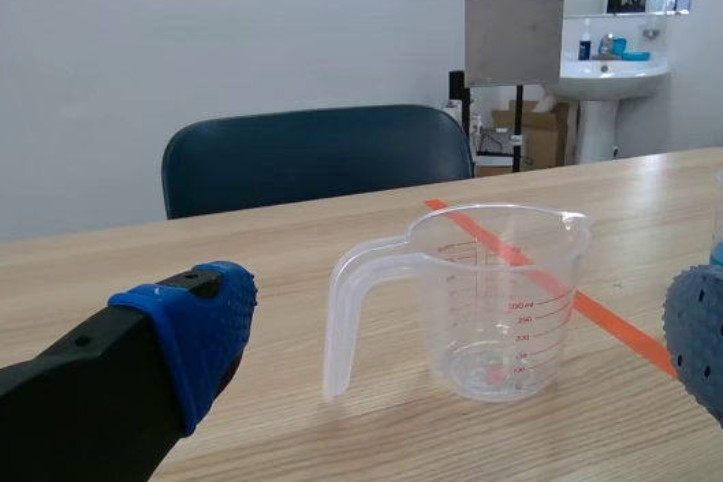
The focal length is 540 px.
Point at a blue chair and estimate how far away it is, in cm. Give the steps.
Location: (309, 157)
Endpoints: (161, 174), (466, 131)
Size in pixels = √((466 - 161)² + (174 - 131)²) = 308 px
True size ≈ 39.8 cm
Depth = focal length · true size / size in pixels = 540 · 39.8 / 308 = 69.8 cm
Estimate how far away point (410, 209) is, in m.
0.601
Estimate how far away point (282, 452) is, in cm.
25.9
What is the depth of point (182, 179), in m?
0.649
